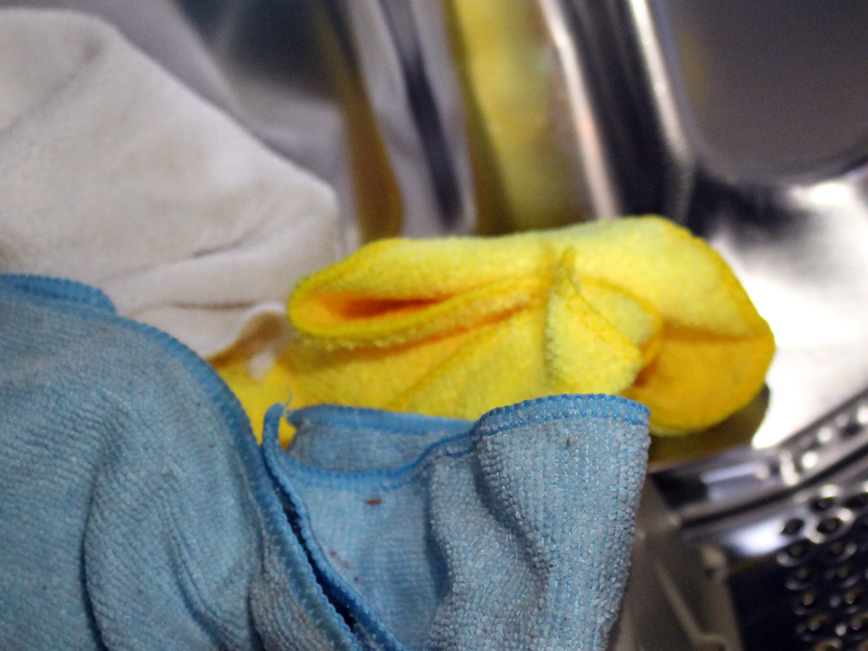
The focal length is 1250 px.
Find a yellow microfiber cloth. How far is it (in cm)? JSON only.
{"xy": [523, 326], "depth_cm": 38.1}
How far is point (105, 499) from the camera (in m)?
0.343
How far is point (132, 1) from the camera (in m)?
0.474
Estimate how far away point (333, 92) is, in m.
0.497
